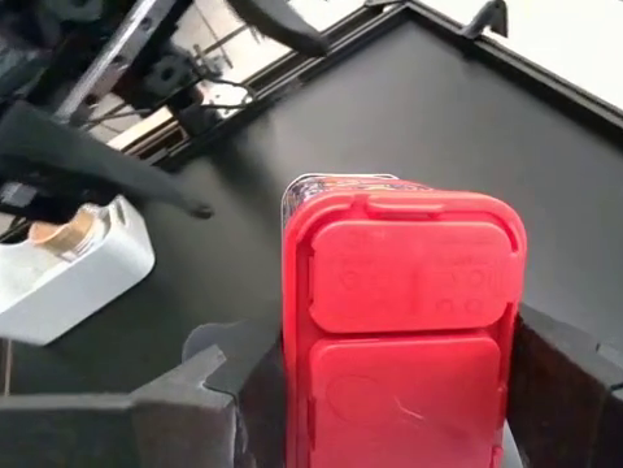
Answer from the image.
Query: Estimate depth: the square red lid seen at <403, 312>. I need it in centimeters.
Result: 7.5 centimeters
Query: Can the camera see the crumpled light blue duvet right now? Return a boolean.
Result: false
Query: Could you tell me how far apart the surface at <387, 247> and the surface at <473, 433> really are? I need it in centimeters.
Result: 4.2 centimeters
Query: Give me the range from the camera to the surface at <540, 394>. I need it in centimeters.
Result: 7.2 centimeters
